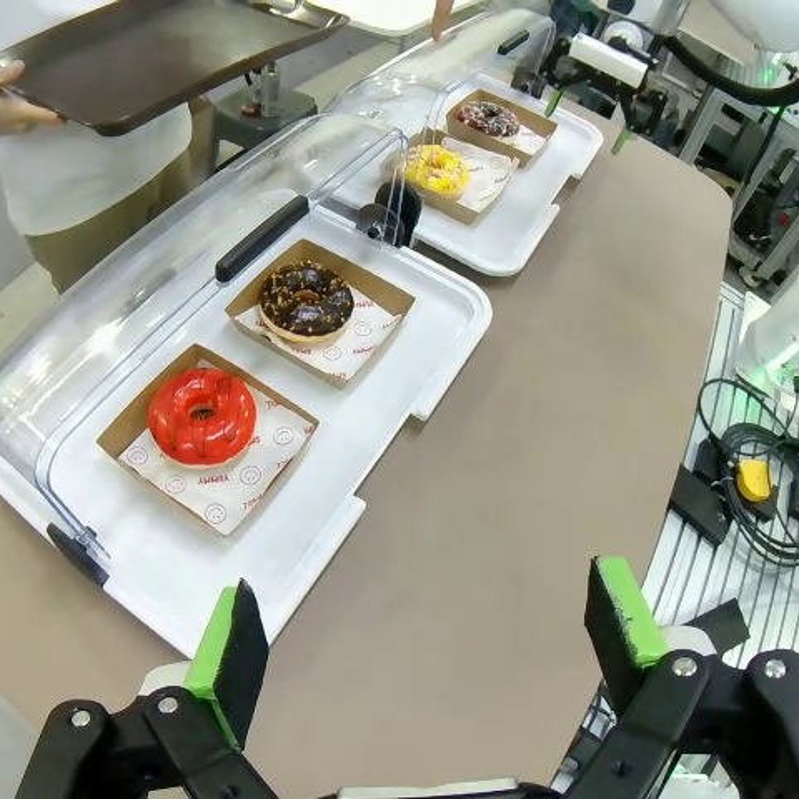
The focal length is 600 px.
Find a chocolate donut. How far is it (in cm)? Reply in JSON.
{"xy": [307, 303], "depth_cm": 57.5}
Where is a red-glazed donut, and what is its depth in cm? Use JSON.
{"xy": [202, 411], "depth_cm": 49.8}
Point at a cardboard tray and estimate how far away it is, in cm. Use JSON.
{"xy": [392, 298], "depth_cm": 60.7}
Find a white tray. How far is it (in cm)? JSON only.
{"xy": [168, 565], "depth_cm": 45.2}
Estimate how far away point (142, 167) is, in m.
0.760
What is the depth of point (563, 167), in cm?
81.7
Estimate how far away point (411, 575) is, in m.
0.483
